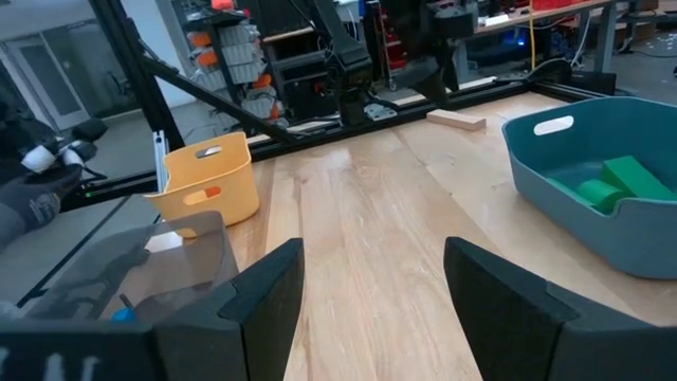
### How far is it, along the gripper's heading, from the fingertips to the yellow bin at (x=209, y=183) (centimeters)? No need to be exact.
about 31cm

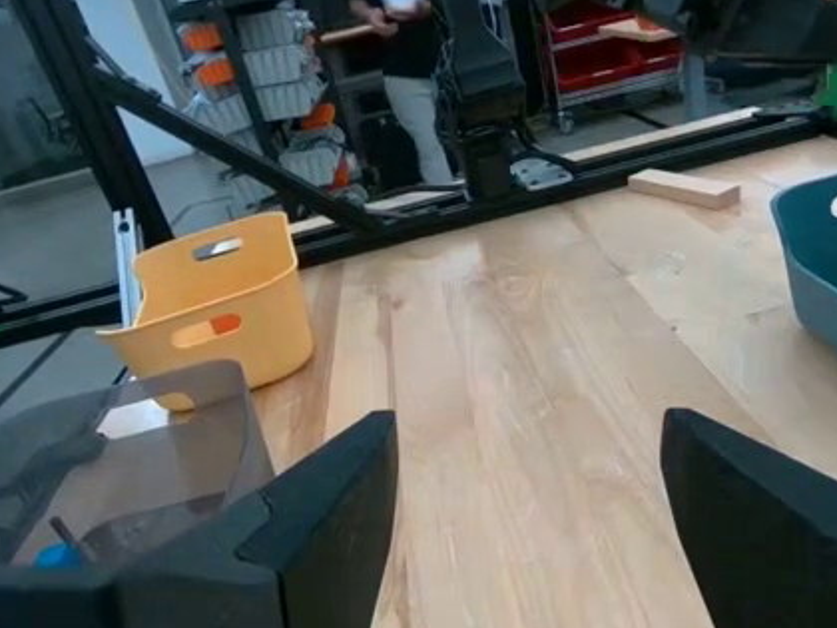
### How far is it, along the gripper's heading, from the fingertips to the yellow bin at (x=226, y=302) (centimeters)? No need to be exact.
about 31cm

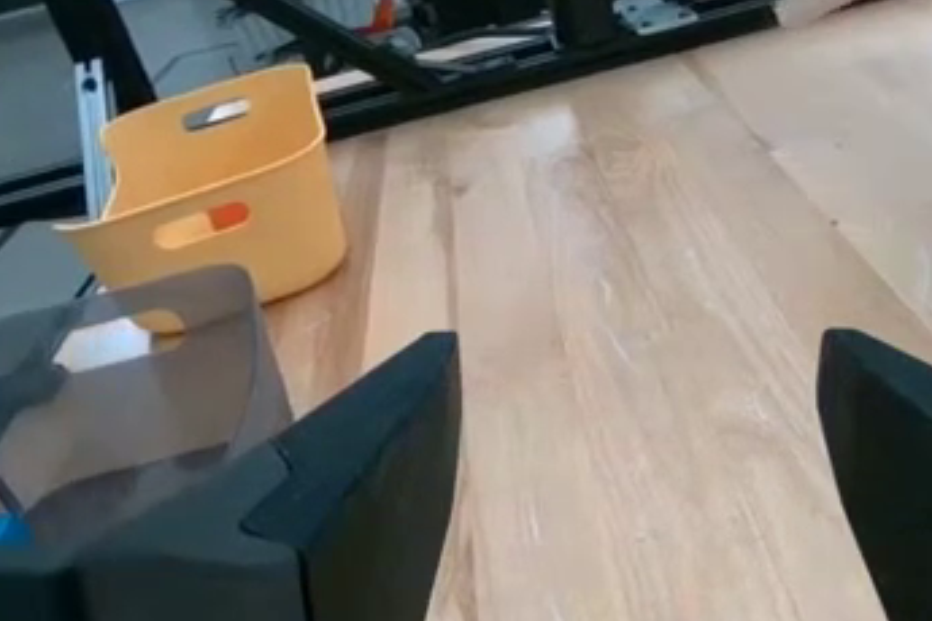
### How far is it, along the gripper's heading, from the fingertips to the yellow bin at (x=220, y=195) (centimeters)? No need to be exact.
about 31cm

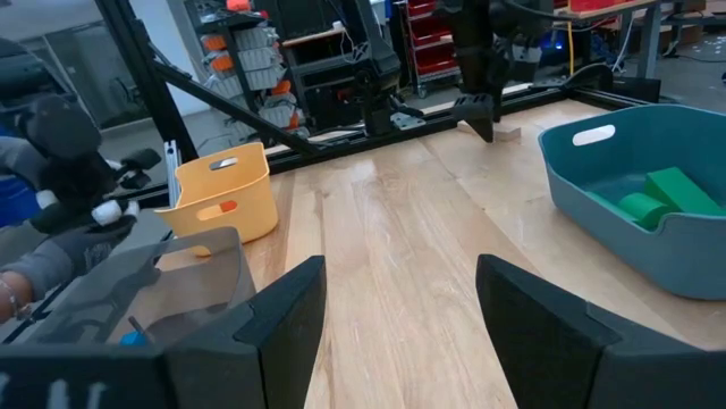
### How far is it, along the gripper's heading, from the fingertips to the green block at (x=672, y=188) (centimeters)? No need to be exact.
about 23cm

